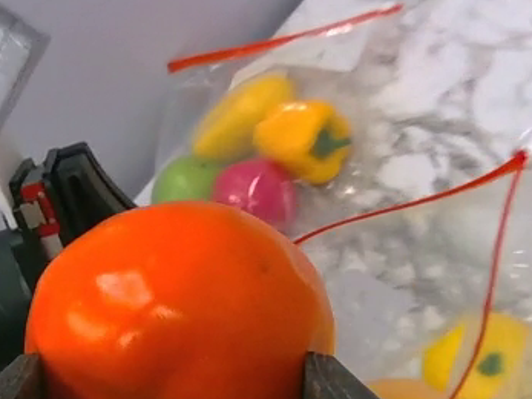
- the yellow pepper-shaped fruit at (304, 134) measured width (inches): 3.1
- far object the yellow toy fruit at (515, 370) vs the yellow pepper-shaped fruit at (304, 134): yellow pepper-shaped fruit
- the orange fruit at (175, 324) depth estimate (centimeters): 12.8
